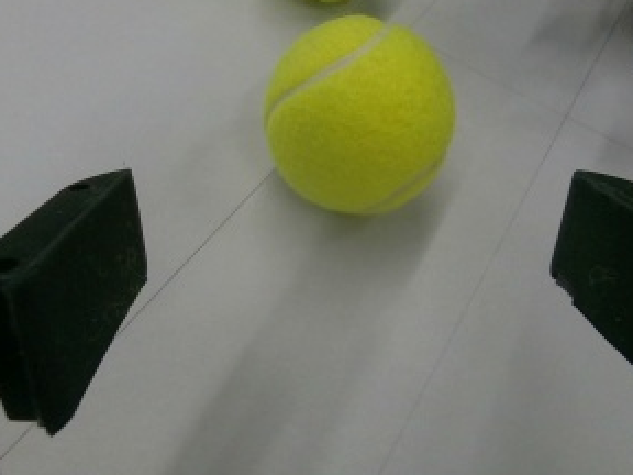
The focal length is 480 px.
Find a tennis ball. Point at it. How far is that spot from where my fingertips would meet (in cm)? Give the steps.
Where the fingertips would meet: pixel (339, 215), depth ~ 10.8 cm
Tennis ball: pixel (359, 102), depth ~ 14.1 cm
Forward = object depth - fingertip depth = 14.1 - 10.8 = 3.3 cm
Right of the fingertips ~ 0.7 cm
Down from the fingertips ~ -3.5 cm
Distance = sqrt(forward**2 + right**2 + down**2) = sqrt(3.3**2 + 0.7**2 + (-3.5)**2) = 4.9 cm
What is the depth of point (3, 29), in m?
0.222
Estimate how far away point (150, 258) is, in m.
0.169
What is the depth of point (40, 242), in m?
0.069
